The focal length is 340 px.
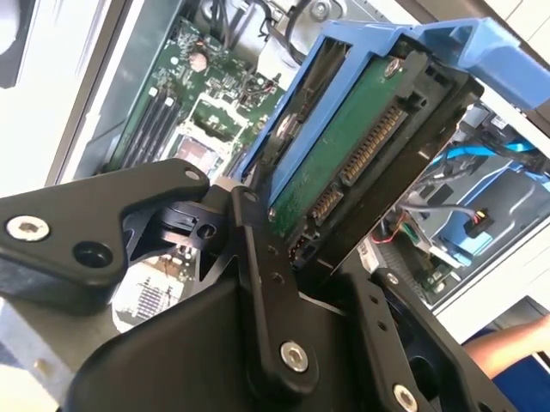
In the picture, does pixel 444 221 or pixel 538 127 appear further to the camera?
pixel 444 221

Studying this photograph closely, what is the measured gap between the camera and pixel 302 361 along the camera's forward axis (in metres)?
0.066

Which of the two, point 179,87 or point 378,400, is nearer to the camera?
point 378,400

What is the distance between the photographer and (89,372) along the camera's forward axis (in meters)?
0.053

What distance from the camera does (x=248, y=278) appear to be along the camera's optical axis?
3.18 inches

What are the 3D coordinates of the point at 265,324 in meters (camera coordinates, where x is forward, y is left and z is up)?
(0.069, 0.002, -0.024)

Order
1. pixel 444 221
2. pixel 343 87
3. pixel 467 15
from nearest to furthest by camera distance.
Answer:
pixel 343 87, pixel 467 15, pixel 444 221

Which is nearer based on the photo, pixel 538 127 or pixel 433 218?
pixel 538 127

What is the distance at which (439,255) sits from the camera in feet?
1.176

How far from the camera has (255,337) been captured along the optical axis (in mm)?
68

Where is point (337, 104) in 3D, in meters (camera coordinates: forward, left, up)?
(0.115, -0.021, 0.034)

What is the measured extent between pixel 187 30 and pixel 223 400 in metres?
0.414

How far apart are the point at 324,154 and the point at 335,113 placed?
1.5 centimetres

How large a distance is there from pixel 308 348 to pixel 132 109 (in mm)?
422

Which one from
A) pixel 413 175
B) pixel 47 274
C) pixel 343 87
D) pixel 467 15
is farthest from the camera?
pixel 467 15

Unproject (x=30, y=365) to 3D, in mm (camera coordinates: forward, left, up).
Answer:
(63, 45, -30)

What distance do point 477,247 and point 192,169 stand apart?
34.5cm

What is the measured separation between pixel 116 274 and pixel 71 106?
0.268m

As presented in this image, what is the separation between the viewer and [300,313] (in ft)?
0.253

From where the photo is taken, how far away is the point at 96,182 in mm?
86

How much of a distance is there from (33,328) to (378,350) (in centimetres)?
7.0

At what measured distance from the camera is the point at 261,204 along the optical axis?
11.6 centimetres

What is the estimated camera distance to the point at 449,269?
387mm
